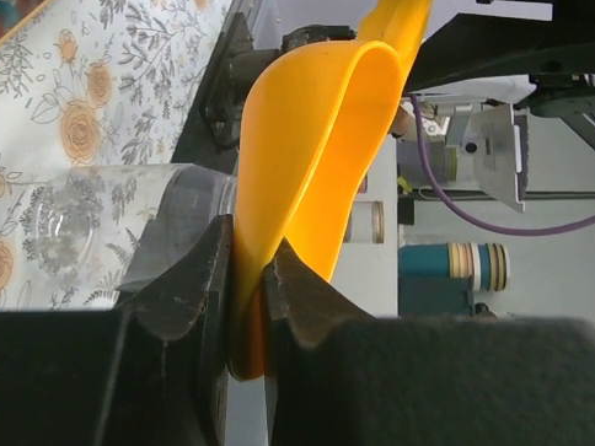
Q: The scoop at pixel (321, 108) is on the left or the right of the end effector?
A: Right.
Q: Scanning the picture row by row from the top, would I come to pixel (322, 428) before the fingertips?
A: No.
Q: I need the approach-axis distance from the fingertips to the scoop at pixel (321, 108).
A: Around 0.014 meters.
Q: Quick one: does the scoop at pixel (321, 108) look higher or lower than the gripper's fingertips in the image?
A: Higher.
